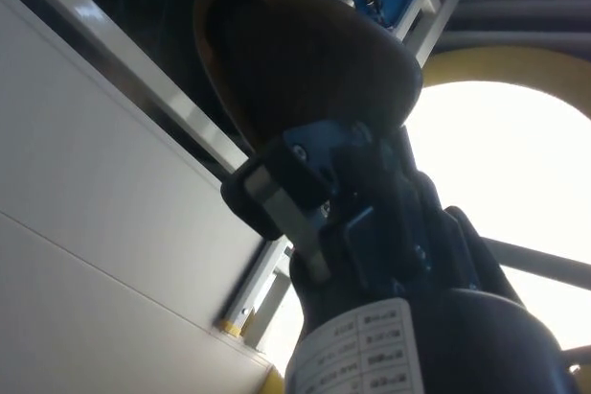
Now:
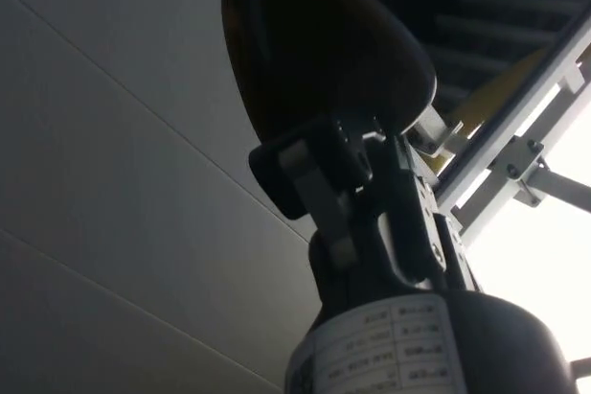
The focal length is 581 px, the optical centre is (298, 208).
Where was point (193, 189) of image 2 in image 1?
[42, 274]
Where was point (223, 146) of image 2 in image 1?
[68, 228]
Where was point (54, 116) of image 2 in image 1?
out of view
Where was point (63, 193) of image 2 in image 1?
out of view
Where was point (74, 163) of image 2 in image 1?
out of view
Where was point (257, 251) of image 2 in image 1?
[113, 324]
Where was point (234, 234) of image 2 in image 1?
[89, 311]
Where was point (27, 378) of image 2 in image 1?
out of view
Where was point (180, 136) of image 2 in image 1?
[24, 225]
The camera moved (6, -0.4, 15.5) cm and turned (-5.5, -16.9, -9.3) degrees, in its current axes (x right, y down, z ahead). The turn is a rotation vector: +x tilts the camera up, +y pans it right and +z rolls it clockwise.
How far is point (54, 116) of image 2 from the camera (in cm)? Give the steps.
In image 1: out of view, so can't triangulate
Estimated depth ≈ 106.1 cm
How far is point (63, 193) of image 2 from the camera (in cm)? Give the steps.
In image 1: out of view, so can't triangulate
Estimated depth ≈ 113.1 cm
